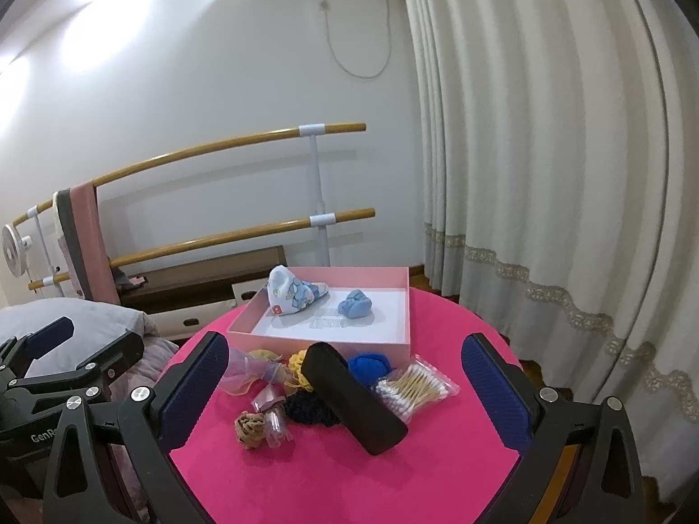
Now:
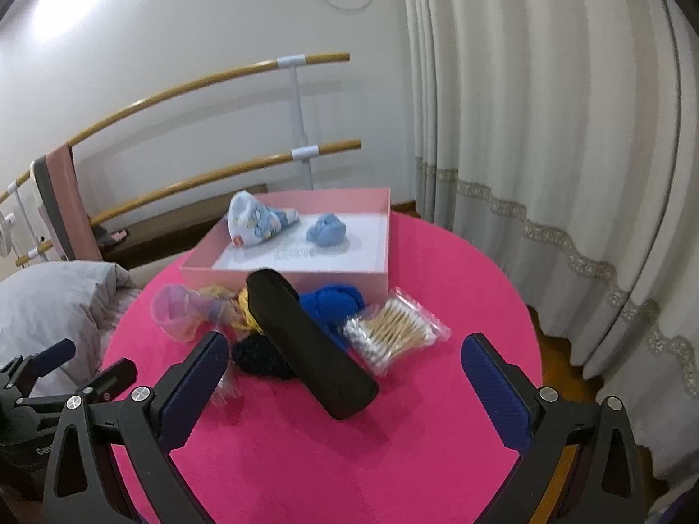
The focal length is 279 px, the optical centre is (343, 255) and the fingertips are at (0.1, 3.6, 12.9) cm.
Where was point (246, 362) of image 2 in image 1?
[296, 413]
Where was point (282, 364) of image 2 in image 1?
[328, 414]
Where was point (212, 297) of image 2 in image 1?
[264, 360]
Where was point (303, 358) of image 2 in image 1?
[346, 406]
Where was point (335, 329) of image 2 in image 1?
[370, 388]
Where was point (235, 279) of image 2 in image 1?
[279, 344]
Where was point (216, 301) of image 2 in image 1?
[269, 364]
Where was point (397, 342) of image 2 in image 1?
[418, 396]
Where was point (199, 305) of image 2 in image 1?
[255, 367]
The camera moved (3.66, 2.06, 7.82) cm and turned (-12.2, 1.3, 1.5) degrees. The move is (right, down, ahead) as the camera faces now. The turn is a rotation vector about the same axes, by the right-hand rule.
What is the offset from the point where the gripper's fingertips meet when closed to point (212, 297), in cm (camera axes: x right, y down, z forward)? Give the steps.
Same point in image 1: (264, 360)
Lens distortion: too large to triangulate
Depth by eye ≈ 28.1 cm
Right of the camera ≈ -14.5 cm
Down from the camera ≈ 4.6 cm
From the fingertips = (right, down, depth) - fingertips = (-14.5, 4.6, 28.1) - (0.1, 3.6, 12.9) = (-14.6, 1.0, 15.2) cm
Between the fingers? no
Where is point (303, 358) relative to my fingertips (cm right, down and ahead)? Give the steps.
Same point in image 1: (346, 406)
Lens distortion: too large to triangulate
Depth by eye ≈ 19.2 cm
Right of the camera ≈ -3.0 cm
Down from the camera ≈ 7.5 cm
From the fingertips = (right, down, depth) - fingertips = (-3.0, 7.5, 19.2) - (0.1, 3.6, 12.9) = (-3.1, 3.9, 6.3) cm
Between the fingers? no
